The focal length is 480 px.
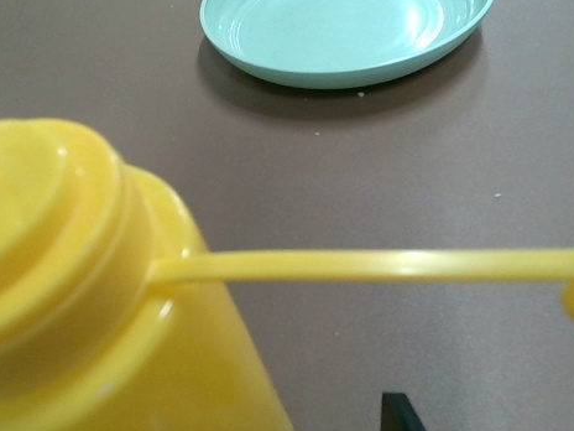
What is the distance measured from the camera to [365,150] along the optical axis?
26.4 centimetres

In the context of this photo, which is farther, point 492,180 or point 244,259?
point 492,180

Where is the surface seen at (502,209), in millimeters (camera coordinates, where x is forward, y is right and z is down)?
(226, 101, -3)

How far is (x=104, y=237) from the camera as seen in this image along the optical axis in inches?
2.41

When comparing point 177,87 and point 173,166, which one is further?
point 177,87

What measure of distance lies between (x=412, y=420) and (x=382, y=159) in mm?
157

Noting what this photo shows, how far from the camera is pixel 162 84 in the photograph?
1.094ft

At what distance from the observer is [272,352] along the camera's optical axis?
0.649ft

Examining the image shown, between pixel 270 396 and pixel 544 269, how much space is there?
0.078 meters

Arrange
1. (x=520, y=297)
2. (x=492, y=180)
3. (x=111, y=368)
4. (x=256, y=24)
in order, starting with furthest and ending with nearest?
(x=256, y=24), (x=492, y=180), (x=520, y=297), (x=111, y=368)

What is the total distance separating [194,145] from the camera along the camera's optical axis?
0.287 meters

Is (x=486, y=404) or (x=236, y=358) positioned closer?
(x=236, y=358)

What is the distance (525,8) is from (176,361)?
13.76 inches

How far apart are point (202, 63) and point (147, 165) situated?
101 millimetres

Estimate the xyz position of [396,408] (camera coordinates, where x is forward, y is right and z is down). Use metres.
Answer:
(0.132, 0.030, 0.054)

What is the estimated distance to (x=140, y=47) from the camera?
1.215 ft

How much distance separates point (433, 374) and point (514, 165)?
0.120 metres

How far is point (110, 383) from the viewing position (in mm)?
67

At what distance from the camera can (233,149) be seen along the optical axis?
28.0 centimetres

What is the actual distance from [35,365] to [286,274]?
0.119 feet

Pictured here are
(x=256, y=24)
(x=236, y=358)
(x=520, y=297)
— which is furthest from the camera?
(x=256, y=24)

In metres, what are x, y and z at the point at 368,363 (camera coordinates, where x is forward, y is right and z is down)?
(0.189, 0.032, 0.059)

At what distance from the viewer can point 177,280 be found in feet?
0.230
